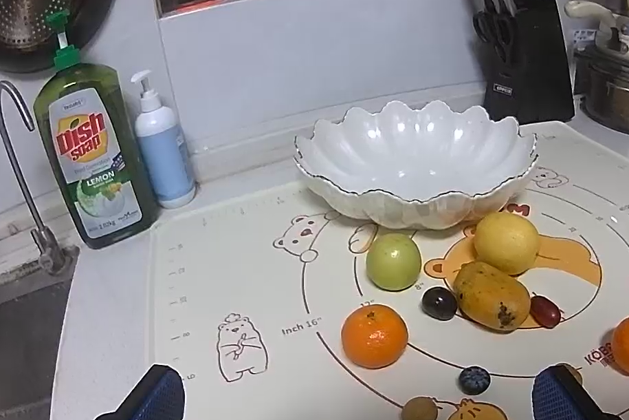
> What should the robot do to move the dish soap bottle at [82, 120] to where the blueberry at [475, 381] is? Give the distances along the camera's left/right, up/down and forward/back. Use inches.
Right by 15.3 inches; down by 9.2 inches; back by 4.5 inches
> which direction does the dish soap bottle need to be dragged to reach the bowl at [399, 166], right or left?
Right
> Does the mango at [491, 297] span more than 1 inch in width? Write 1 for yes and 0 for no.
1
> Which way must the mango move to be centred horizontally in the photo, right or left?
Left
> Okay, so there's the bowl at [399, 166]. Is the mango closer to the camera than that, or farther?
Closer
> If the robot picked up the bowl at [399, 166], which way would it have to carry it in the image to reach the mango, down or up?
Down
